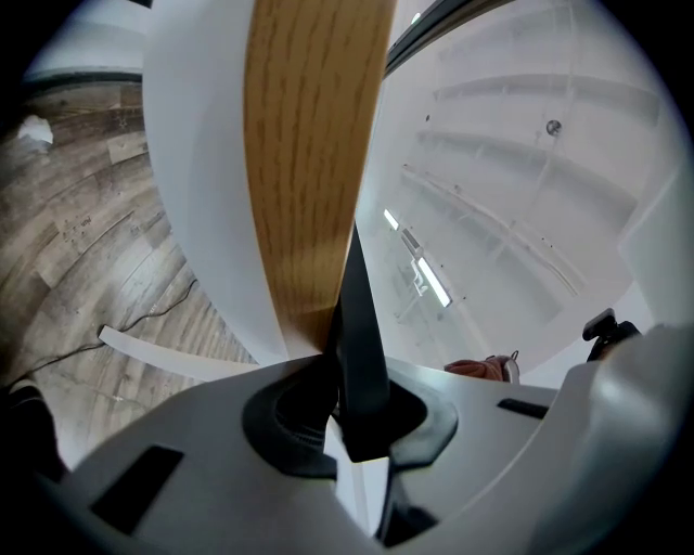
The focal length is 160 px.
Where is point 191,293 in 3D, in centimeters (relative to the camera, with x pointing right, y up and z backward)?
(-102.5, -10.7, -86.6)

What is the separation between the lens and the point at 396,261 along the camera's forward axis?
4.607m

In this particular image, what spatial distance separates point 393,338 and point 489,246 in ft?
8.755

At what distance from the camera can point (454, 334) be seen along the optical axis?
8.703 ft

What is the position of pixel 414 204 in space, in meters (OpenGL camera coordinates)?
(2.043, 2.124, -4.337)

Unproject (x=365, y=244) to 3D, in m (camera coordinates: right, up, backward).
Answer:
(0.769, 1.173, -5.764)

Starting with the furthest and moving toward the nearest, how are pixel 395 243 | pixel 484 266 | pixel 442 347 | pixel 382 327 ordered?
pixel 395 243
pixel 382 327
pixel 442 347
pixel 484 266

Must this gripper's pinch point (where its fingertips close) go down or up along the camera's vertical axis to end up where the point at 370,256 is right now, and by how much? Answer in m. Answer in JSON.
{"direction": "up", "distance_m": 0.747}

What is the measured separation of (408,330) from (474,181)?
137.72 inches

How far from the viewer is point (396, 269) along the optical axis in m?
4.573

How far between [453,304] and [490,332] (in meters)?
0.863

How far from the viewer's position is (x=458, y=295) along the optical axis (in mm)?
2757

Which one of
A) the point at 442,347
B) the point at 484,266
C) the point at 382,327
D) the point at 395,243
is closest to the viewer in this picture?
the point at 484,266

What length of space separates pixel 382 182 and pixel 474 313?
4908 mm

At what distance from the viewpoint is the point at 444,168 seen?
3.149 meters

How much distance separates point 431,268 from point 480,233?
3.582 feet

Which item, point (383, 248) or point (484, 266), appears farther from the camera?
point (383, 248)

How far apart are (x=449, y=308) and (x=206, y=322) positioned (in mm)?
3606

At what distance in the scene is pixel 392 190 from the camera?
530.2cm

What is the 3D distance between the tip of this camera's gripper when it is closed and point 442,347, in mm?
3635

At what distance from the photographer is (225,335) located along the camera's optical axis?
115.1cm

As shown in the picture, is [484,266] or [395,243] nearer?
[484,266]

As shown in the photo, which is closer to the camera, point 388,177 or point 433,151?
point 433,151

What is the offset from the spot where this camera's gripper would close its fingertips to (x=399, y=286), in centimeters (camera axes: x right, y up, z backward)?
(149.4, -20.5, -423.2)

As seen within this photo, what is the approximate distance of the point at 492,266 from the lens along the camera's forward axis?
2.097m

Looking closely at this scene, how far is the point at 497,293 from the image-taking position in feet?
6.571
